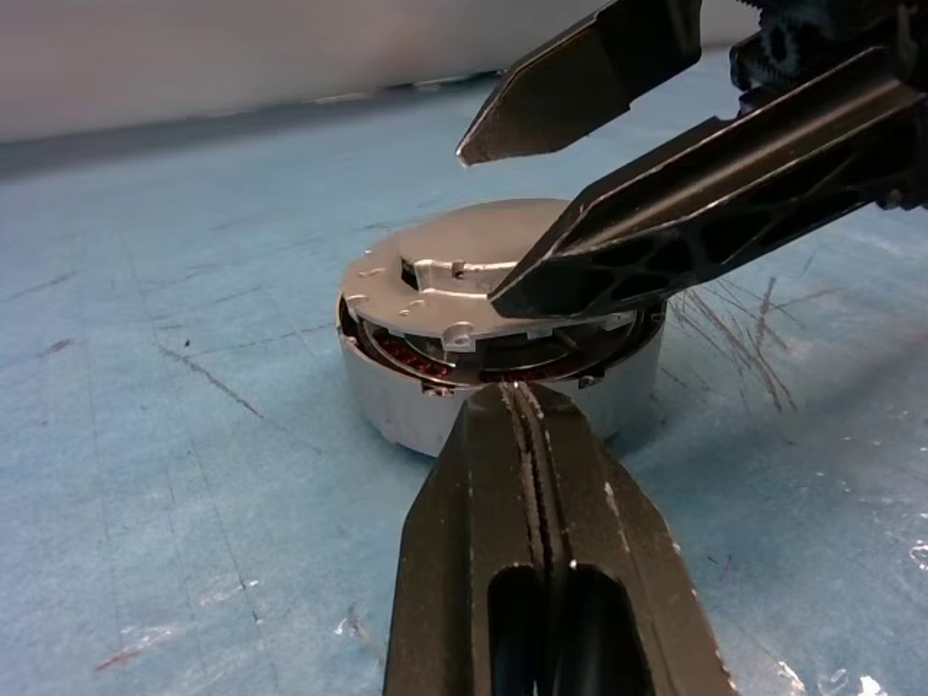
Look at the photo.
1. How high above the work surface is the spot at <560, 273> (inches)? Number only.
2.5
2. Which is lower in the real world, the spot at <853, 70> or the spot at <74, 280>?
spot at <74, 280>
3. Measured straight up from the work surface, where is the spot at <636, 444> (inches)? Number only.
0.0
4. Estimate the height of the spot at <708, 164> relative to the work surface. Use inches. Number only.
3.3
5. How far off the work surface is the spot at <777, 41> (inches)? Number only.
3.8
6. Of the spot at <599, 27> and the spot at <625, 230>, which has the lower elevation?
spot at <625, 230>
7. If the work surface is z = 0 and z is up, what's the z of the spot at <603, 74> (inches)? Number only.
3.4
